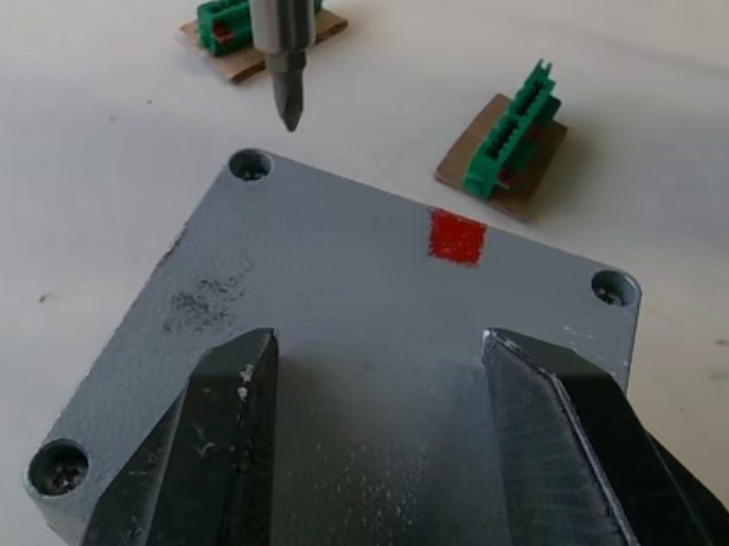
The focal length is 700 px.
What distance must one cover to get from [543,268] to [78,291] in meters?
0.114

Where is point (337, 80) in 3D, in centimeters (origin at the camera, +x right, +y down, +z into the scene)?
(-0.9, -6.3, 23.0)

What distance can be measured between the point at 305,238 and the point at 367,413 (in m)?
0.033

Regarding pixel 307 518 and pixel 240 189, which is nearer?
pixel 307 518

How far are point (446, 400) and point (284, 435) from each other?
0.025m

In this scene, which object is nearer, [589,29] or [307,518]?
[307,518]

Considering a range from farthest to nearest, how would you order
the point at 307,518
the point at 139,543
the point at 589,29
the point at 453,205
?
the point at 589,29
the point at 453,205
the point at 307,518
the point at 139,543

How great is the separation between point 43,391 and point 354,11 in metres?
0.172

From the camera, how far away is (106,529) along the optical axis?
0.061m

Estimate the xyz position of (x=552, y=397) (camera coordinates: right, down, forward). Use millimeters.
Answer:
(20, 14, 77)

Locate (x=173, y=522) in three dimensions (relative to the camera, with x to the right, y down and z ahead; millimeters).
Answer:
(-17, 22, 59)

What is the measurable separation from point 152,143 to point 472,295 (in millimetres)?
126

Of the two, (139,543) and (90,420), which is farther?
(90,420)

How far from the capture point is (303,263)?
0.116 metres

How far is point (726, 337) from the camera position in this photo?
189 mm

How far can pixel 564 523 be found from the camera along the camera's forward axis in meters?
0.071

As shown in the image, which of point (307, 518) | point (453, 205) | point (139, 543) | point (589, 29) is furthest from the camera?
point (589, 29)

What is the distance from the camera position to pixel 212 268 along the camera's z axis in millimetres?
113

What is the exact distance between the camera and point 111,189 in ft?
0.626

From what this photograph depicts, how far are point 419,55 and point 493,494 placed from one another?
0.181 metres

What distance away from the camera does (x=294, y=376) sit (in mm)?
103

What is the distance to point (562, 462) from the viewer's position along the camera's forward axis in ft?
0.237

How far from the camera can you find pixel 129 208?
0.616ft
